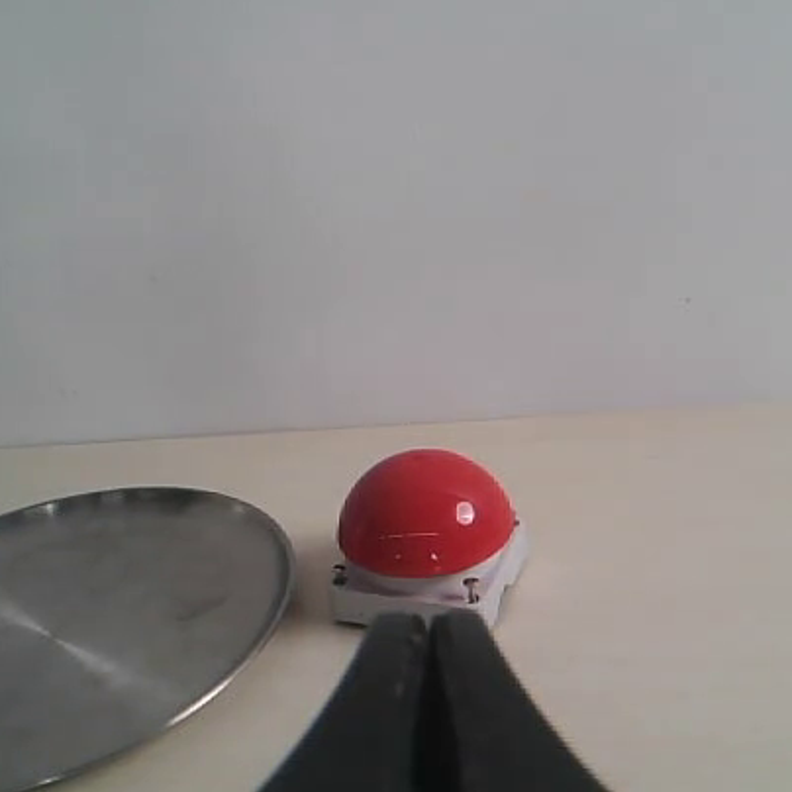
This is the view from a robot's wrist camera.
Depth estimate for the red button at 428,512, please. 46.5 cm.
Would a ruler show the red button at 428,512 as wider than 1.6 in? Yes.
